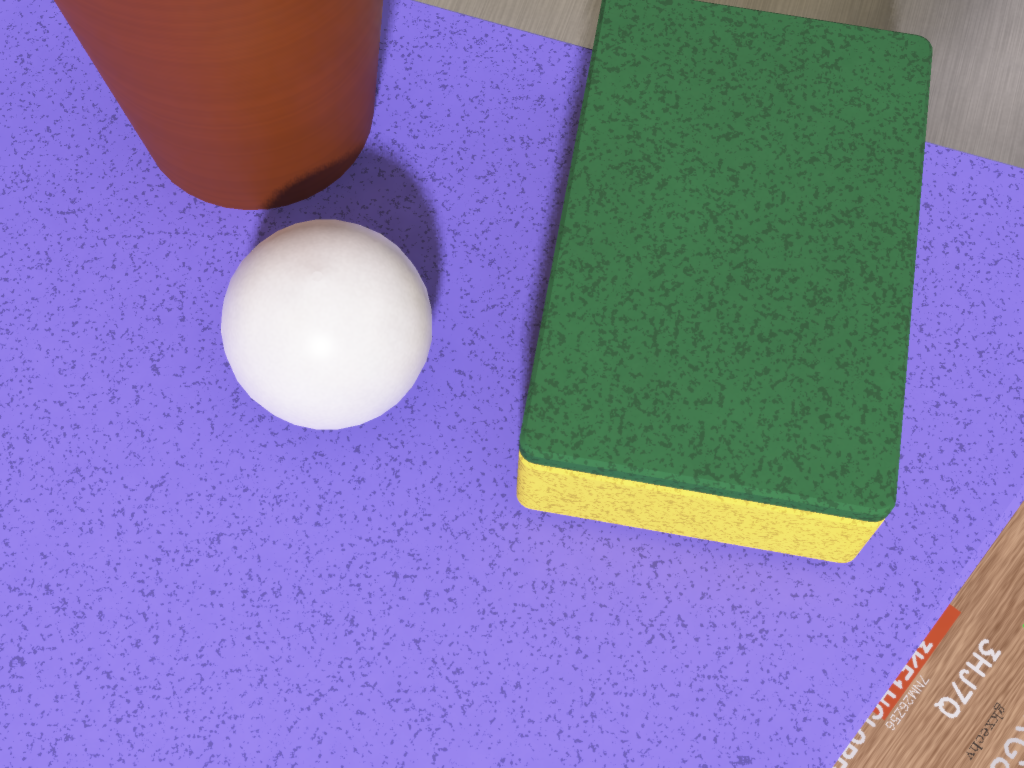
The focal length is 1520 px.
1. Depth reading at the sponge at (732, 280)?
about 30.1 cm
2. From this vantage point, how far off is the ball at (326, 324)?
about 28.9 cm
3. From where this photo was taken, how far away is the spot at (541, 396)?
about 29.1 cm
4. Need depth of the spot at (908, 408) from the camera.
about 32.8 cm
